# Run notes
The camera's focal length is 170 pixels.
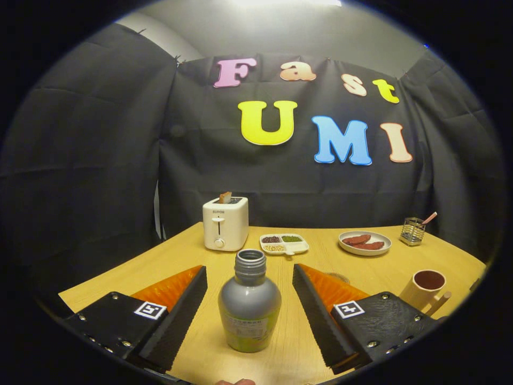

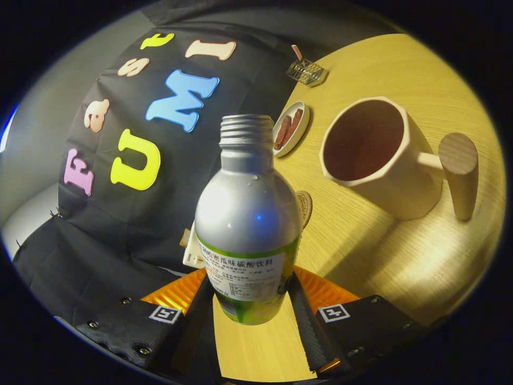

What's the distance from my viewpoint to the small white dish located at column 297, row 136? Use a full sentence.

The camera is separated from the small white dish located at column 297, row 136 by 42.3 cm.

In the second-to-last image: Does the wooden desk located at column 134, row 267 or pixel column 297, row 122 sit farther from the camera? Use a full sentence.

Of the wooden desk located at column 134, row 267 and pixel column 297, row 122, the more distant from the viewpoint is pixel column 297, row 122.

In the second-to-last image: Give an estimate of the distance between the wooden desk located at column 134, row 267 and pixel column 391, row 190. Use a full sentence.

The distance of the wooden desk located at column 134, row 267 from pixel column 391, row 190 is about 119.4 cm.

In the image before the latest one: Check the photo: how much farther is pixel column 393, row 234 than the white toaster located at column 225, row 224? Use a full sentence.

The difference in camera distance, pixel column 393, row 234 minus the white toaster located at column 225, row 224, is 7.6 cm.

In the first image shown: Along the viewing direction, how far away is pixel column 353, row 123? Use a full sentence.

The camera is separated from pixel column 353, row 123 by 80.0 cm.

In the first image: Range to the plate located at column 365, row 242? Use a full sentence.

The scene depth at the plate located at column 365, row 242 is 49.6 cm.

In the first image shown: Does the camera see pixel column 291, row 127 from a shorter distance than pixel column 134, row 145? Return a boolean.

False

